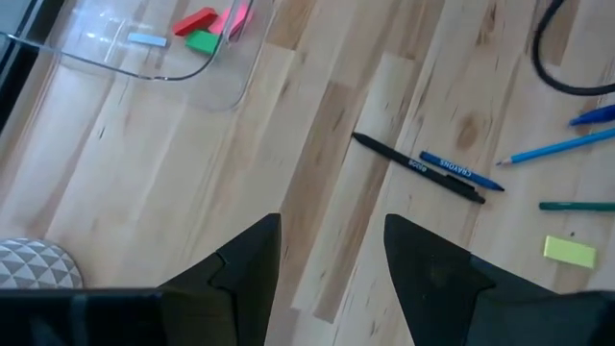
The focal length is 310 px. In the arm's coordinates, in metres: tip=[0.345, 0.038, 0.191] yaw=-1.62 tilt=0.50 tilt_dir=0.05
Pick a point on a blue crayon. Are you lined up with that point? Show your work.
Blue crayon: at (459, 171)
Going straight down, the gripper lands at: (332, 225)
Offset right in the picture ≈ 0.124 m
Offset up in the picture ≈ 0.051 m
Picture right, in the arm's axes = (cos(yaw), sin(yaw)) = (cos(-1.62), sin(-1.62)) = (-0.049, -0.999)
Picture up, in the arm's axes = (-sin(yaw), cos(yaw)) = (0.999, -0.049)
Move = offset right * picture right + offset up * picture up = 0.124 * (-0.049, -0.999) + 0.051 * (0.999, -0.049) = (0.045, -0.126) m
Target = tip + move = (0.345, 0.038) + (0.045, -0.126) = (0.390, -0.088) m
Distance to move = sqrt(0.045^2 + (-0.126)^2) = 0.134 m
Lined up (within 0.02 m)? 0.134 >= 0.02, so no
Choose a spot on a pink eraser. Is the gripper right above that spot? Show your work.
Pink eraser: at (216, 27)
Going straight down, the gripper lands at: (332, 225)
Offset right in the picture ≈ -0.121 m
Offset up in the picture ≈ 0.209 m
Picture right, in the arm's axes = (cos(yaw), sin(yaw)) = (cos(-1.62), sin(-1.62)) = (-0.049, -0.999)
Picture up, in the arm's axes = (-sin(yaw), cos(yaw)) = (0.999, -0.049)
Move = offset right * picture right + offset up * picture up = -0.121 * (-0.049, -0.999) + 0.209 * (0.999, -0.049) = (0.215, 0.111) m
Target = tip + move = (0.345, 0.038) + (0.215, 0.111) = (0.560, 0.149) m
Distance to move = sqrt(0.215^2 + 0.111^2) = 0.242 m
Lined up (within 0.02 m)? 0.242 >= 0.02, so no
